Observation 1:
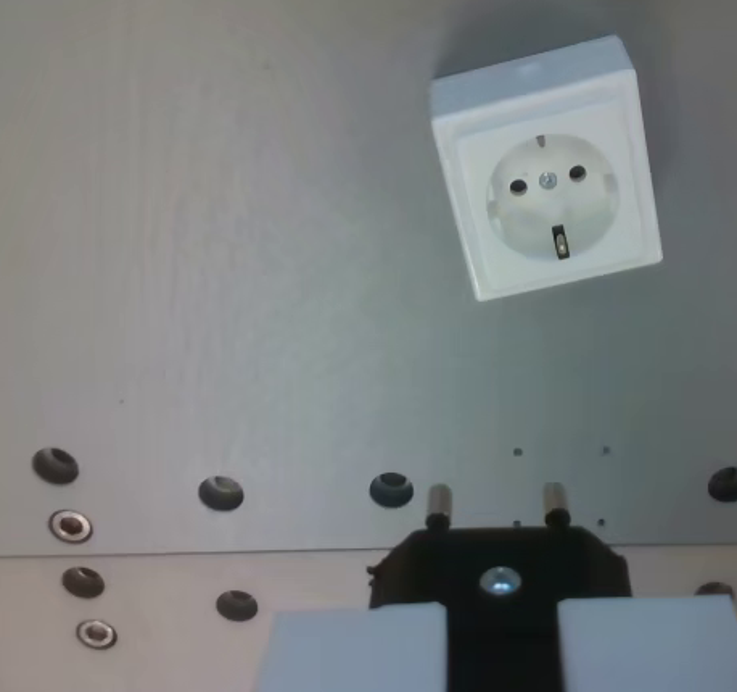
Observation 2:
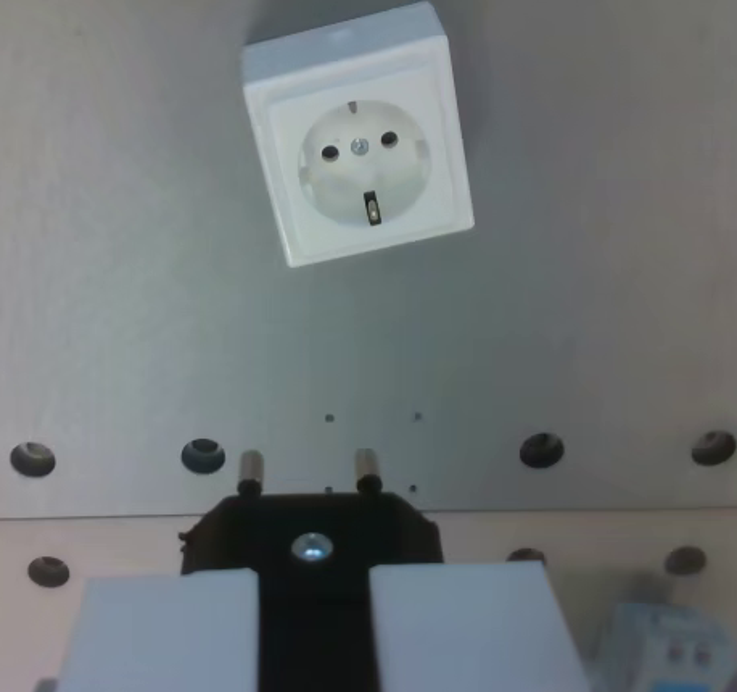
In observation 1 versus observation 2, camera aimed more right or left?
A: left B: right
A
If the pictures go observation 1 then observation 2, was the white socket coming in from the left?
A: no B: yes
A
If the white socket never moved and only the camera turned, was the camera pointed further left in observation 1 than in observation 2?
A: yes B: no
A
